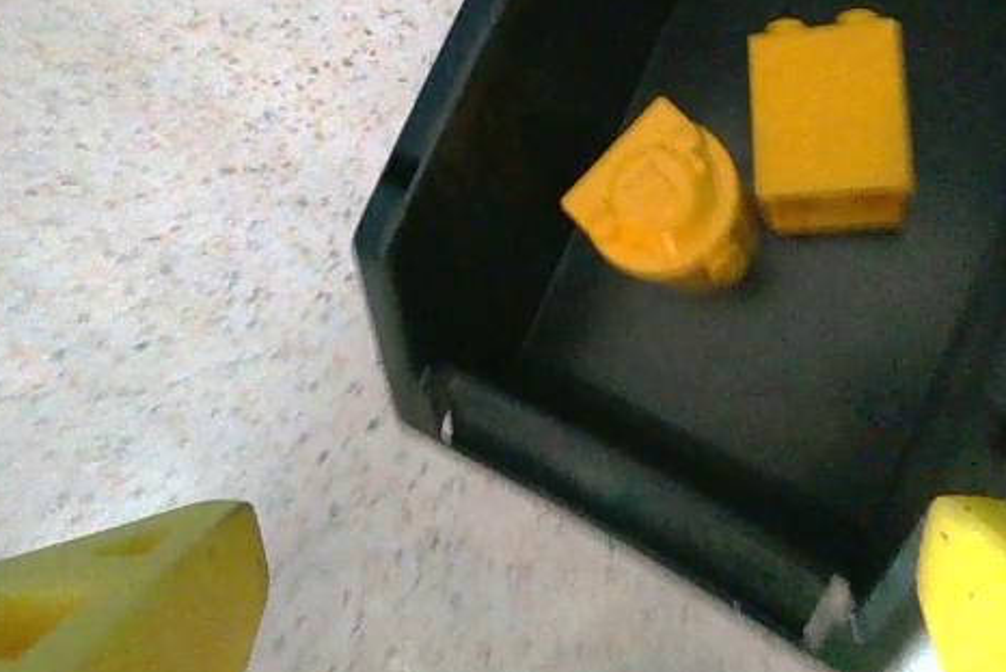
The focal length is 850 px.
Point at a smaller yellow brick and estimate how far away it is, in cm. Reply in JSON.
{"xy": [830, 111], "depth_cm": 18.1}
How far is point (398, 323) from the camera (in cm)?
17.3
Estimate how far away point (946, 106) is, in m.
0.204
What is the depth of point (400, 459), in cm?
23.7
